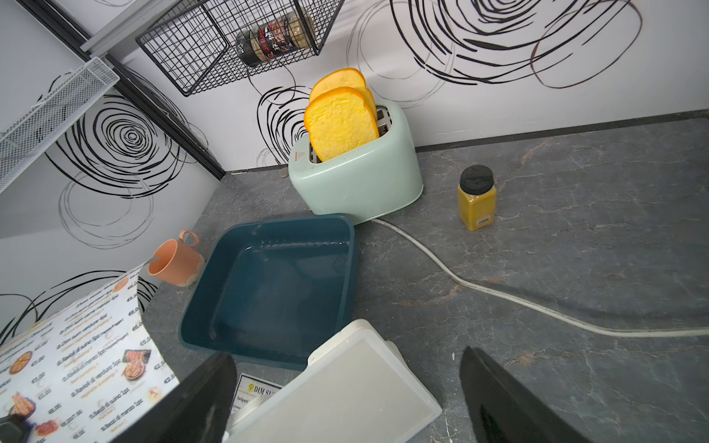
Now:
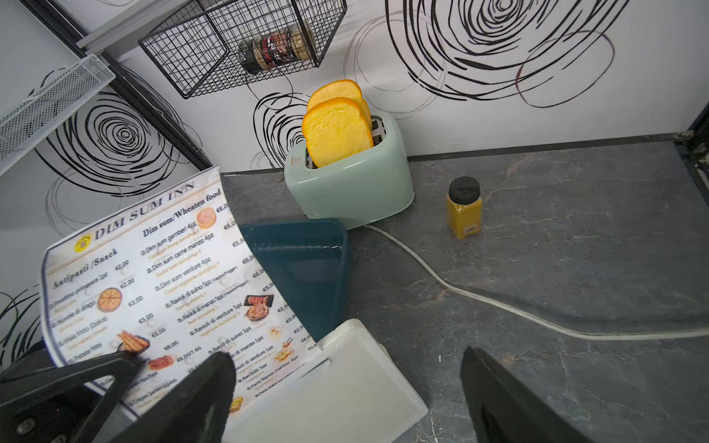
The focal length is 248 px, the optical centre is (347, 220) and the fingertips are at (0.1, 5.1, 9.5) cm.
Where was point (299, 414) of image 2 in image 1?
[307, 417]
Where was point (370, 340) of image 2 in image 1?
[378, 341]
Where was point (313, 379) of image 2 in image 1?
[320, 380]
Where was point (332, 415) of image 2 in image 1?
[342, 416]
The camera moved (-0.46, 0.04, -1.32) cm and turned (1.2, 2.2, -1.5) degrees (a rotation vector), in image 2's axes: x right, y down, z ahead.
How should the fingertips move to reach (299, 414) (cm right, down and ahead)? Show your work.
In image 1: (307, 417)
Lens distortion: small, but non-square pixels can throw off triangulation
Depth by eye: about 23.8 cm
Right of the camera: about -4.6 cm
Down from the camera: about 17.4 cm
From the fingertips = (right, down, depth) - fingertips = (-4.6, 17.4, 23.8) - (0.1, 5.1, 9.5) = (-4.7, 12.3, 14.3) cm
Between the fingers? no
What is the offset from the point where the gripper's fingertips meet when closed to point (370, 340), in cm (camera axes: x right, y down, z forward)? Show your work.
In image 1: (378, 341)
Lens distortion: small
Corrected for the turn = (378, 341) rotated by (-1.2, -2.2, 1.5) degrees = (365, 348)
Parallax in y = 348 - 340 = 8 px, too small to triangulate
Depth by eye: about 22.5 cm
Right of the camera: about 2.1 cm
Down from the camera: about 10.2 cm
From the fingertips = (right, down, depth) - fingertips = (2.1, 10.2, 22.5) - (0.1, 5.1, 9.5) = (2.0, 5.1, 13.0) cm
Between the fingers? no
